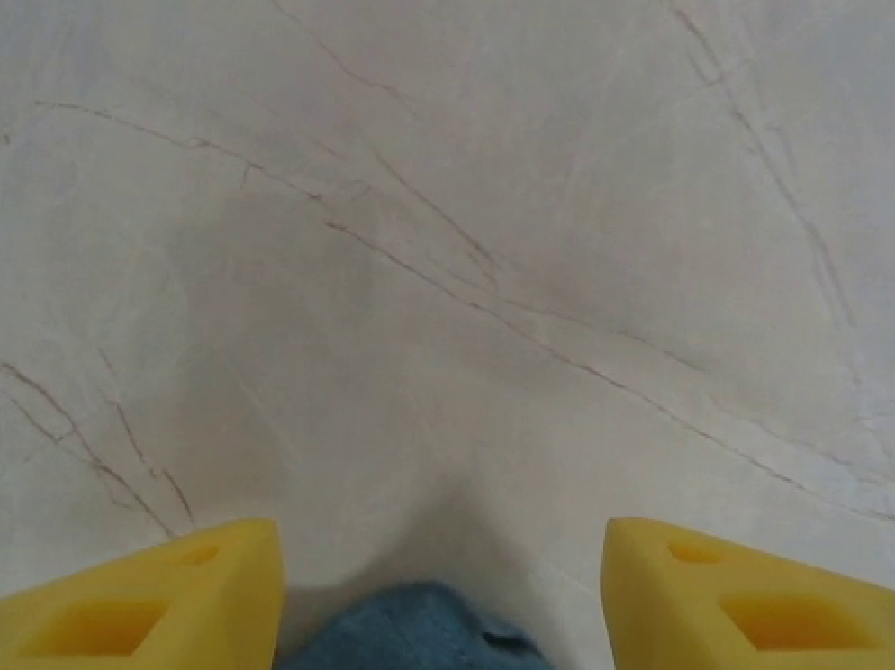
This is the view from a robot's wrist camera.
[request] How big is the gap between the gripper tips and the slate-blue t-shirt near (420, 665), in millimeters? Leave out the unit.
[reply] 27
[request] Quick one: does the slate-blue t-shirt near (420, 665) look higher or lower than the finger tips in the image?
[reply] lower
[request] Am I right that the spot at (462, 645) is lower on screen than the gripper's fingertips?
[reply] yes
